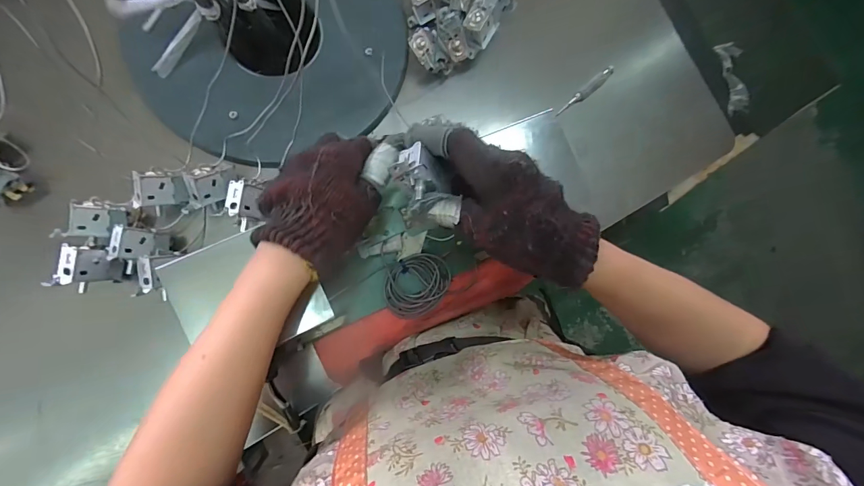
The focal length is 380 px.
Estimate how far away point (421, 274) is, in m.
0.444
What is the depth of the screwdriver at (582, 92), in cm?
50.9
